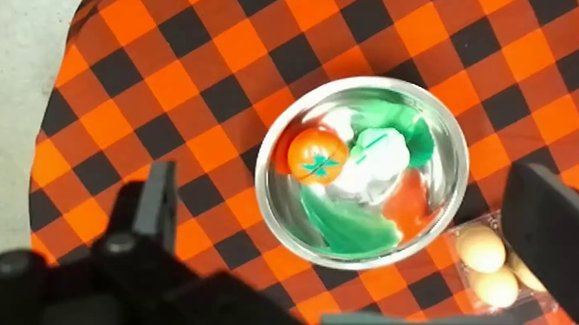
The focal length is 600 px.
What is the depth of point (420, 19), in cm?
59.9
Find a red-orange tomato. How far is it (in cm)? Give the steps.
Pixel: (407, 211)
Opposite edges: (397, 188), (425, 225)
Size in the image = √((425 − 397)² + (225 − 188)²) = 46 px
True size ≈ 4.7 cm
Depth = focal length × true size ÷ size in the image = 600 × 4.7 ÷ 46 = 61.3 cm
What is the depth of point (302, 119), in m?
0.598
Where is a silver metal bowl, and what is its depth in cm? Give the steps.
Pixel: (327, 106)
Opposite edges: (255, 173), (467, 173)
Size in the image = 467 − 255 = 212 px
True size ≈ 19.7 cm
Depth = focal length × true size ÷ size in the image = 600 × 19.7 ÷ 212 = 55.8 cm
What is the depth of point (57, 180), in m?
0.661
